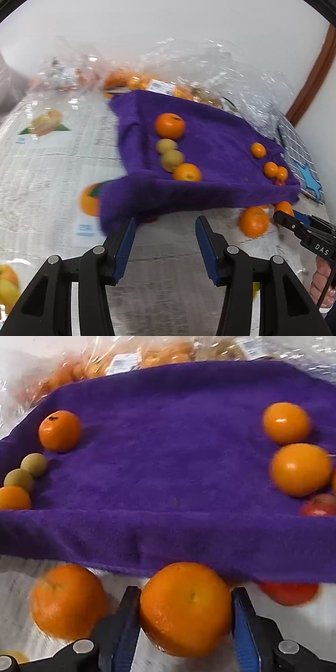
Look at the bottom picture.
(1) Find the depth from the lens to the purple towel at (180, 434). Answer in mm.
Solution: It's roughly 223 millimetres from the lens.
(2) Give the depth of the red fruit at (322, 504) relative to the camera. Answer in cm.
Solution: That's 13.1 centimetres.
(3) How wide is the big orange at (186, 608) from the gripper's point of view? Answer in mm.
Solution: roughly 36 millimetres
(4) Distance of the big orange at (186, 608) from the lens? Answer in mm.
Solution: Around 101 millimetres.
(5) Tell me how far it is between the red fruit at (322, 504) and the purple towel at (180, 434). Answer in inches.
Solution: I get 5.3 inches.
